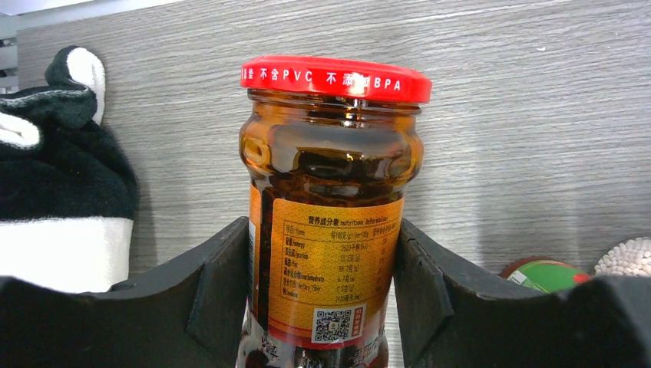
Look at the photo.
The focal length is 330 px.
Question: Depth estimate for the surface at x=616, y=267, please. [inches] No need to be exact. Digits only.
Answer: 7

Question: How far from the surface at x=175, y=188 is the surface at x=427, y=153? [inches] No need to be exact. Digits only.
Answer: 8

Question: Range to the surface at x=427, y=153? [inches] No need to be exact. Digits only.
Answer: 9

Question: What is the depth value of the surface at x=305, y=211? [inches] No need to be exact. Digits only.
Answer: 4

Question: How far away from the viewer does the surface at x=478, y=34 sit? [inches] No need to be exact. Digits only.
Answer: 8

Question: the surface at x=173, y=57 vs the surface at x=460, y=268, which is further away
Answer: surface at x=173, y=57

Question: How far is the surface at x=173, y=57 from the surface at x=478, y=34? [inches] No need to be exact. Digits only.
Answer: 9

